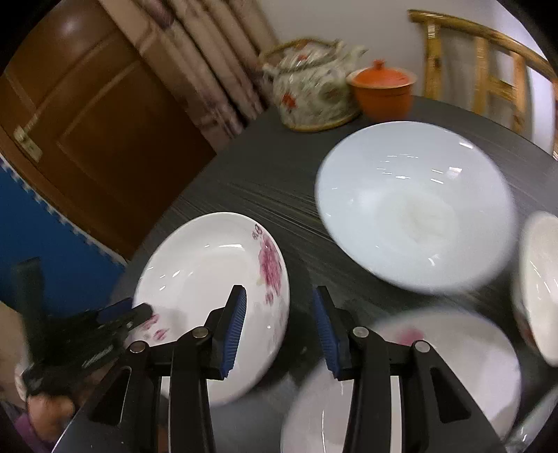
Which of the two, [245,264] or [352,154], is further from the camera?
[245,264]

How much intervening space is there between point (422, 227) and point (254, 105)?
2.240ft

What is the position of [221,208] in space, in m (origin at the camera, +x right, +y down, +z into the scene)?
(-0.072, -0.036, 0.264)

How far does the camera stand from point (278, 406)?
127mm

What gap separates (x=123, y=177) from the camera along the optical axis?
2.038 ft

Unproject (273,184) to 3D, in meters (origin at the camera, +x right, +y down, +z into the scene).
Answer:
(-0.007, -0.063, 0.250)

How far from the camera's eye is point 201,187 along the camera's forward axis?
1.020 feet

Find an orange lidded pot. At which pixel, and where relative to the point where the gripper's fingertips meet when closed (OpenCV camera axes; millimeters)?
(382, 89), offset (113, -200, 46)

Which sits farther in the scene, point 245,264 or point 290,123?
point 290,123

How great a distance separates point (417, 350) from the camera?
6.2 centimetres

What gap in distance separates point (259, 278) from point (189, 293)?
0.270 feet

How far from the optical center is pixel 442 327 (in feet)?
0.37

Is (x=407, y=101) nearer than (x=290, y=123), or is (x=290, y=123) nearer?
(x=407, y=101)

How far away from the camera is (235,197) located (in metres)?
0.26

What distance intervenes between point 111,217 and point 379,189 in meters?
0.88

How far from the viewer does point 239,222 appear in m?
0.20

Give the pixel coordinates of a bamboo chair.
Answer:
[488, 63]

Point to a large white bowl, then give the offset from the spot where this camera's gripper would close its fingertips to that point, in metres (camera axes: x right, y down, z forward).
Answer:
(415, 206), offset (0.115, -0.063, 0.025)

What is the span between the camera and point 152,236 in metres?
0.30

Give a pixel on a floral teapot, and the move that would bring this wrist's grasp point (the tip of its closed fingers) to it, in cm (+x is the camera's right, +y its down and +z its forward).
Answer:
[314, 91], offset (4.4, -22.1, 9.4)

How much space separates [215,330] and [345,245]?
0.08m
